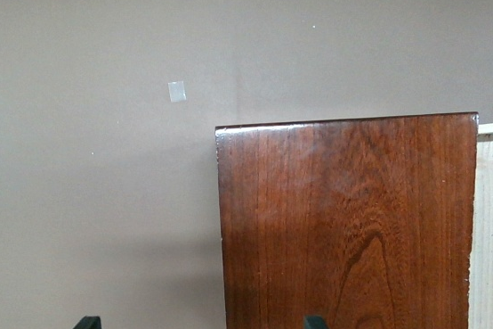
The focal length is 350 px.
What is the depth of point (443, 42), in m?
0.515
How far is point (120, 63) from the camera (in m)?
0.531
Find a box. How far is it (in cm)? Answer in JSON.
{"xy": [346, 259], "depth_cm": 35.4}
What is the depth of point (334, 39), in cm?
51.9
